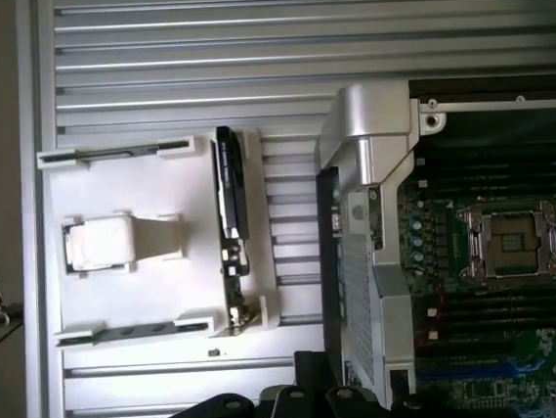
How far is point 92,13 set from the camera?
0.397 metres

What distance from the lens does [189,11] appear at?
0.396 meters

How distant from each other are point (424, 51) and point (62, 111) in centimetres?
37.1

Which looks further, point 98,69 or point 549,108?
point 98,69

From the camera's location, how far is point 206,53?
1.288 ft

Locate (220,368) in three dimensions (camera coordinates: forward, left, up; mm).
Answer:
(370, 56, -155)

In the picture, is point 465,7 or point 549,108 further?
point 465,7

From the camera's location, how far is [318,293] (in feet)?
1.231

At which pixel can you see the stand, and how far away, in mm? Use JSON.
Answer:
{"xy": [148, 174], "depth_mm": 375}

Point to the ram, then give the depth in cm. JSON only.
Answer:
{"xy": [120, 154], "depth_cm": 36.4}

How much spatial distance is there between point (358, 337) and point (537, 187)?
0.782ft

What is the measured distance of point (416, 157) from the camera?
1.146 ft

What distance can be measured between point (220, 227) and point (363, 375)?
14.8cm

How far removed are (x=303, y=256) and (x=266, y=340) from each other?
0.290 feet

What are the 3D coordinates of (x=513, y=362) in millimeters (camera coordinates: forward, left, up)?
(350, -221, -144)

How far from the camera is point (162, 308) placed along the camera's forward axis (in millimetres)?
367

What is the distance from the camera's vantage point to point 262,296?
0.371 metres

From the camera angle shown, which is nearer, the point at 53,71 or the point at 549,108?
the point at 549,108

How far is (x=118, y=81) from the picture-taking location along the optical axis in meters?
0.392
